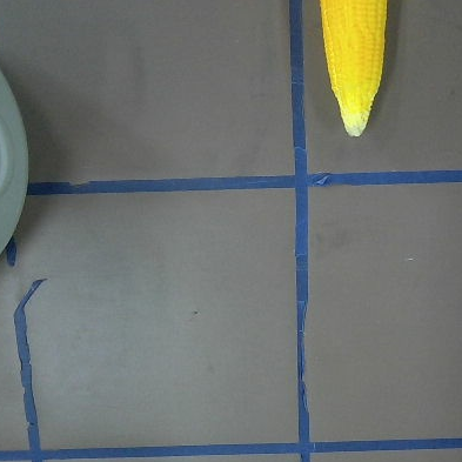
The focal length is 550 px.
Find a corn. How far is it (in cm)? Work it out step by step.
Position in the image: (352, 21)
Opposite edges: (328, 67), (381, 67)
Apparent size = 381 - 328 = 53 px
Physical size ≈ 3.8 cm
Distance = focal length × physical size / apparent size = 550 × 3.8 / 53 = 39.4 cm
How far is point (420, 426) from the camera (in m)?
0.492
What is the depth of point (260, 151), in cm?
44.2
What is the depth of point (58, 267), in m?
0.460
